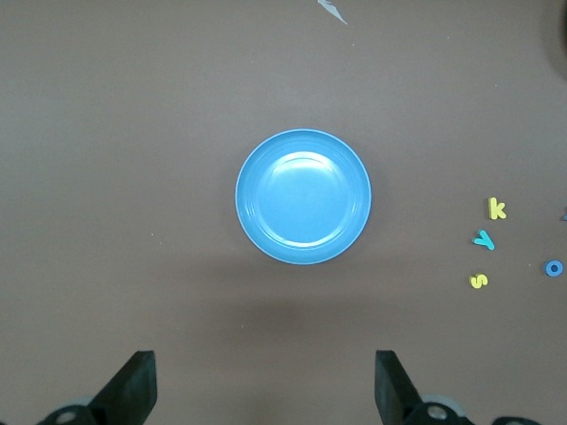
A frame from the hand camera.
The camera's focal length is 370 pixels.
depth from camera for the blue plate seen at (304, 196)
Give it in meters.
That's 0.559 meters.
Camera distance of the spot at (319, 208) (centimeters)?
Close to 55.9 centimeters.
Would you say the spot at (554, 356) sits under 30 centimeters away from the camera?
No.
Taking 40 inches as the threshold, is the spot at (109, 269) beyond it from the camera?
No.
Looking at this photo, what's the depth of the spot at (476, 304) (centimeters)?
Around 56.7 centimeters.
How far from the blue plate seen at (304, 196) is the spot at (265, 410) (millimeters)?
Estimated: 355 millimeters.
